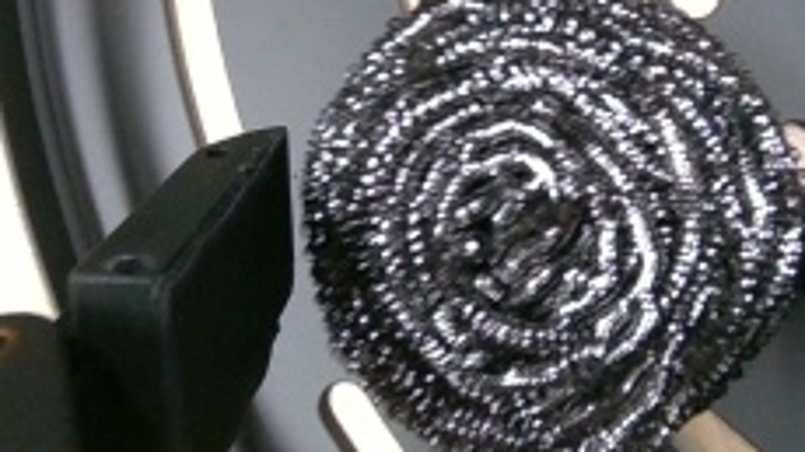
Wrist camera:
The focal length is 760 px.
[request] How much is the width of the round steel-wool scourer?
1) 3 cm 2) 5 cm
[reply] 2
